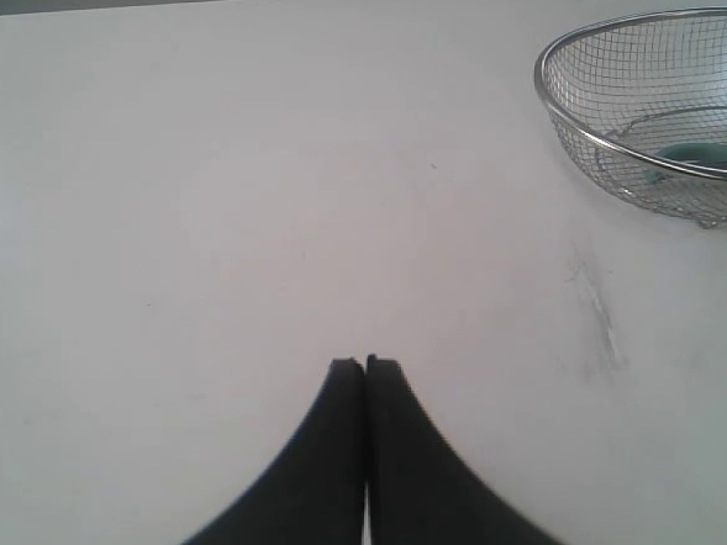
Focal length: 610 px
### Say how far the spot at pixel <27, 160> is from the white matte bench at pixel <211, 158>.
12.5 cm

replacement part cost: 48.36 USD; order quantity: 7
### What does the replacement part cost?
48.36 USD

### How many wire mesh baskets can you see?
One

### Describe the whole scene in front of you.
A mostly bare, pale surface fills the view, with a dark smudge on its right side. A round wire mesh basket with a greenish item inside is partly visible at the upper right. The dark tips of a gripper point in from the bottom edge.

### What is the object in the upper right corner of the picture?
A round metal mesh basket

